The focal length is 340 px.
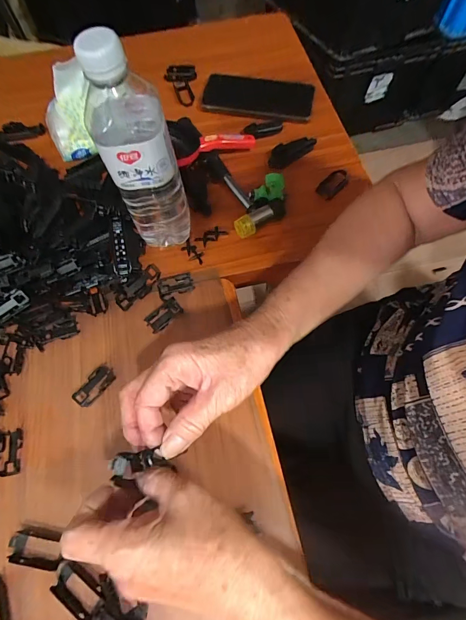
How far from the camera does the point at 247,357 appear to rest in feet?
0.801

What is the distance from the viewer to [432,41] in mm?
1166

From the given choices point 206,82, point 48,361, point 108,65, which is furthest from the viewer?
point 206,82

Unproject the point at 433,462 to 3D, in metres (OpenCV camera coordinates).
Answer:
(0.169, 0.129, 0.289)

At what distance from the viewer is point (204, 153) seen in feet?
1.454

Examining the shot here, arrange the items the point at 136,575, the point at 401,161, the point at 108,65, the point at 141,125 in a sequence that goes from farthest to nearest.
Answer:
the point at 401,161 > the point at 141,125 > the point at 108,65 > the point at 136,575

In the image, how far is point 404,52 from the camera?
3.763ft

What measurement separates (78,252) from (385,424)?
383mm

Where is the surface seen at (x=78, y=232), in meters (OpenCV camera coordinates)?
(-0.180, -0.090, 0.401)

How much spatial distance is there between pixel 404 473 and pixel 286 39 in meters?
0.650

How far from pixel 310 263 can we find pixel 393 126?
1.451 meters

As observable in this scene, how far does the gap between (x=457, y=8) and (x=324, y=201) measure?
47.97 inches

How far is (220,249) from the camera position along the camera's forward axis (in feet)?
1.373

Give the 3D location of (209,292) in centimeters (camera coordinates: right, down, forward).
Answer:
(-2.7, -1.9, 38.8)

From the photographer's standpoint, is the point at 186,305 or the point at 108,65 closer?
the point at 108,65

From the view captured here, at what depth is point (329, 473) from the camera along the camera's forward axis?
1.301ft

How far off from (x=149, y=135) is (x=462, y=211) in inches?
11.35

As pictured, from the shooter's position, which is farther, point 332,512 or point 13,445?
point 332,512

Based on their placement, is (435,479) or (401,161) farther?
(401,161)

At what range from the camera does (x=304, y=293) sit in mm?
278

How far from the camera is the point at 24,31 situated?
130.6 cm

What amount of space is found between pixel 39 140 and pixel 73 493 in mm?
460

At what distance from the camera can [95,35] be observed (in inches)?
8.88
